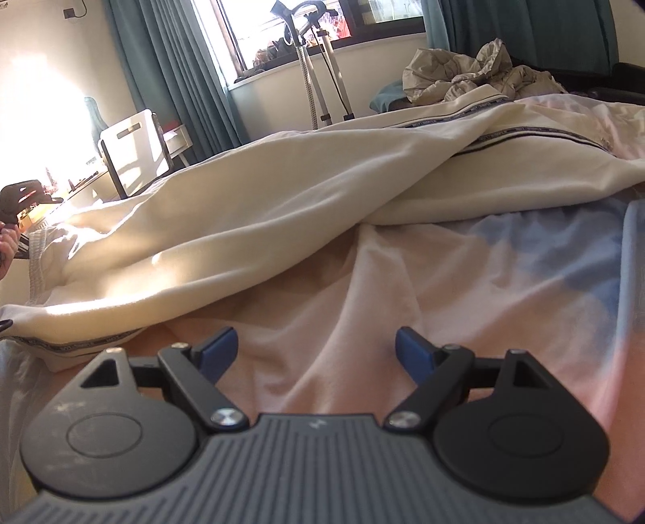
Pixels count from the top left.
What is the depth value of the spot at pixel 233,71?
approximately 158.7 cm
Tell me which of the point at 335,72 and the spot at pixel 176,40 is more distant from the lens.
the spot at pixel 176,40
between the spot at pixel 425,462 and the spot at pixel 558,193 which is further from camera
the spot at pixel 558,193
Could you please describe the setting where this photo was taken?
It is a sunlit indoor room with a window and blue-grey curtains, seen across a surface covered in pink and blue fabric.
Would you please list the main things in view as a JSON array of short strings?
["dark gripper with blue tips", "cream fabric with dark stripes", "pink and blue fabric", "crumpled beige fabric", "blue-grey curtains", "window", "upright stand with light-coloured poles", "white panel with a dark frame", "part of a hand"]
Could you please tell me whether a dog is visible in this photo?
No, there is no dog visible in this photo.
